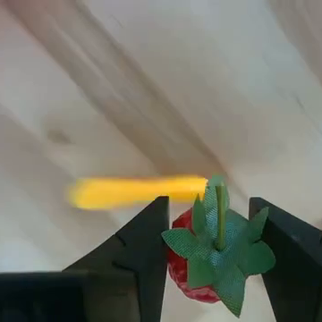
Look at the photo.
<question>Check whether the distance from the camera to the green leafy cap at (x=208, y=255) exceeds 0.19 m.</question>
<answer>No.</answer>
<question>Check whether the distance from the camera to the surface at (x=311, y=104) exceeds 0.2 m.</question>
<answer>No.</answer>
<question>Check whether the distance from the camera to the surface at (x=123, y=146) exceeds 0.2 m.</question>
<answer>No.</answer>
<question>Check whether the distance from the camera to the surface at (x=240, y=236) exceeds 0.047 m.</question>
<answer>Yes.</answer>
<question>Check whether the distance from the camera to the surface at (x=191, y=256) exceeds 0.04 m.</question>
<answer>Yes.</answer>
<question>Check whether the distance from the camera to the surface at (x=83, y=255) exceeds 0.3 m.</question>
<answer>No.</answer>
